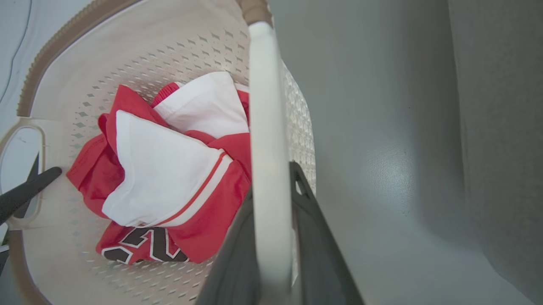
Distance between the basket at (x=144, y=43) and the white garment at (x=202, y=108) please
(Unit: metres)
Roughly 0.07 metres
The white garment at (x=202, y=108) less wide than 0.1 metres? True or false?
True
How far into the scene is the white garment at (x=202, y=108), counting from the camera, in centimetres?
Roughly 20 centimetres
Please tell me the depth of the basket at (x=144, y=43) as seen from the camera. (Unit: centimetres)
Roughly 17 centimetres
